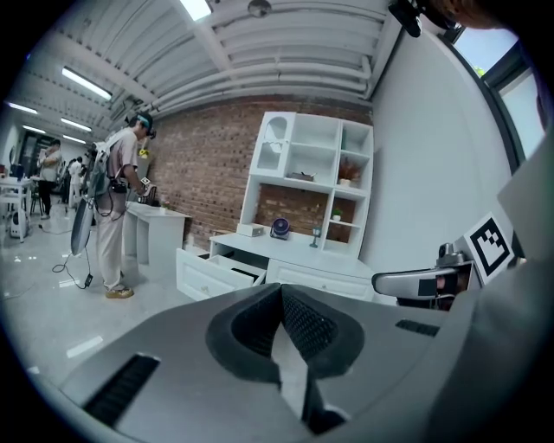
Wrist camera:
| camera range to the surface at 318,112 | 1.27 m. |
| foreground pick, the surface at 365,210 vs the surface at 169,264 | The surface at 365,210. |
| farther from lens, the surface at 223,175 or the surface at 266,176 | The surface at 223,175. |
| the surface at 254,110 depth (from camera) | 1.38 m. |
